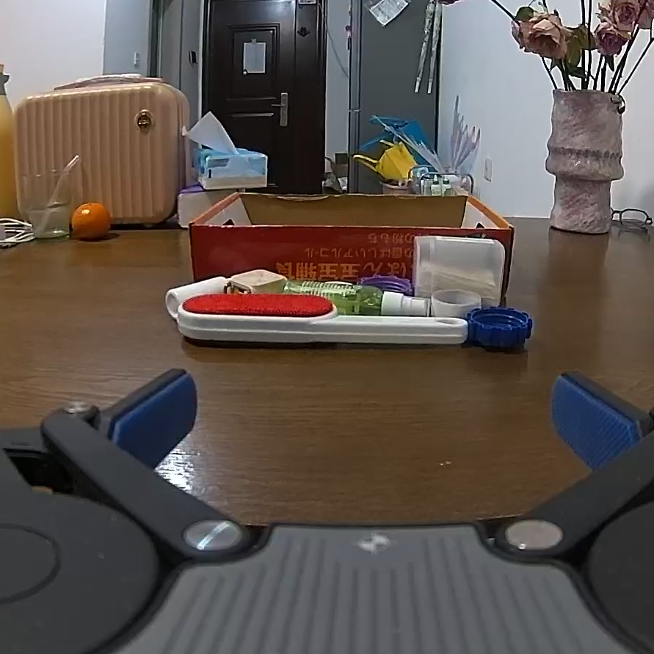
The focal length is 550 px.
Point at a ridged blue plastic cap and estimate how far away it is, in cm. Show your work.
Pixel: (500, 328)
Edges: (467, 326), (532, 330)
Size in pixels = √((532 − 467)² + (330 − 326)²) = 65 px
Physical size ≈ 5.2 cm
Depth = focal length × physical size ÷ size in pixels = 550 × 5.2 ÷ 65 = 44.0 cm
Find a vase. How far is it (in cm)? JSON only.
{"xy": [586, 161], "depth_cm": 84.3}
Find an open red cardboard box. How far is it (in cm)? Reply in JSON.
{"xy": [351, 242], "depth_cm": 53.4}
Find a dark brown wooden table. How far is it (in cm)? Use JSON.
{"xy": [632, 327], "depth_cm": 46.8}
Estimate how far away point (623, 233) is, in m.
0.899
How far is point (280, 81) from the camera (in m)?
4.908
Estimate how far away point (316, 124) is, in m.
5.029
